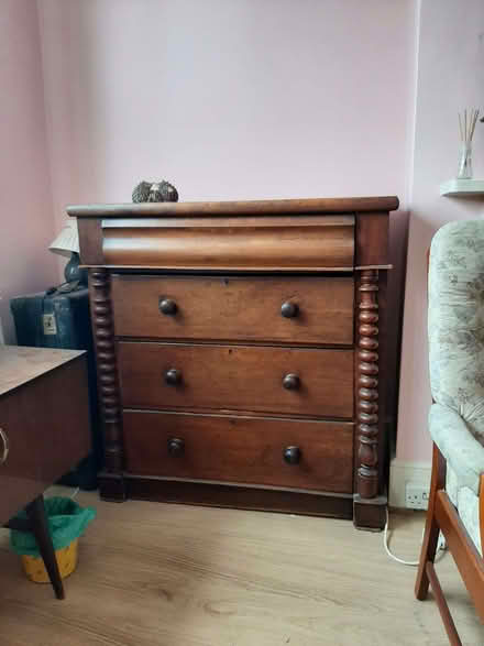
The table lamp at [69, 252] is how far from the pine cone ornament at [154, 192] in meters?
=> 0.49 meters
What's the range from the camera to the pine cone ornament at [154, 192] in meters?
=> 2.18 meters
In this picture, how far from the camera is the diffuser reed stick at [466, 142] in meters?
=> 1.98 meters
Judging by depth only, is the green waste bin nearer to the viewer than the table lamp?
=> Yes
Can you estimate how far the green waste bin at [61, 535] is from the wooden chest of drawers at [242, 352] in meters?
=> 0.80 meters
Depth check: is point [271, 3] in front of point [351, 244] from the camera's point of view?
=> No
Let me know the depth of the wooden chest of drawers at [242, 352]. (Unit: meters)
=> 2.13 meters
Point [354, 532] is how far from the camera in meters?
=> 2.15 meters
